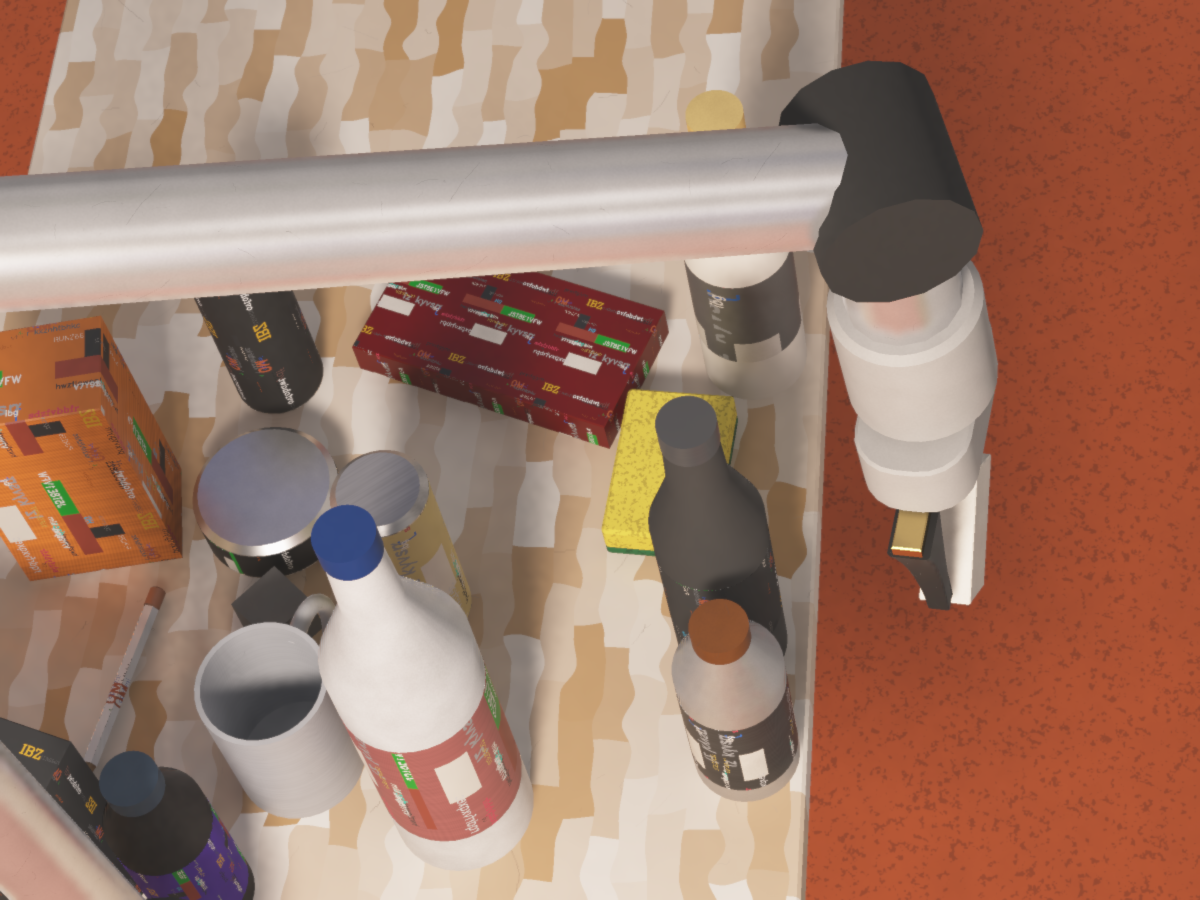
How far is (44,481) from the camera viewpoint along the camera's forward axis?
1.529m

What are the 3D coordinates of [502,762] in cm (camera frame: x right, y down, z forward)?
(-5.0, 16.0, 142.7)

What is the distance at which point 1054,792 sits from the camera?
2.474m

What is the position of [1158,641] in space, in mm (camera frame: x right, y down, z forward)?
(507, 174, 2535)

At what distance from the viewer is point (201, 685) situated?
57.62 inches

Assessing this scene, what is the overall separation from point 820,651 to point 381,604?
1.334 metres

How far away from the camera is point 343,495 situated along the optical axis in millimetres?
1461

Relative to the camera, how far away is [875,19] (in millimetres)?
2951

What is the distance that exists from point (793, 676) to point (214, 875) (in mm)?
329

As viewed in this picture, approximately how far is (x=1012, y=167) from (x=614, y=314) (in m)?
1.284

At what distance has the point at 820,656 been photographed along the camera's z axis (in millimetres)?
2575

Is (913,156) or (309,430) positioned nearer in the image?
(913,156)

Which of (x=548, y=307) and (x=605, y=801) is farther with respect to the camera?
(x=548, y=307)

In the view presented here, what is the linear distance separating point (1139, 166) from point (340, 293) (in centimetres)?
132.7

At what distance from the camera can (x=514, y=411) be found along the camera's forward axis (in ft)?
5.323

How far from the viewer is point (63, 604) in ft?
5.278
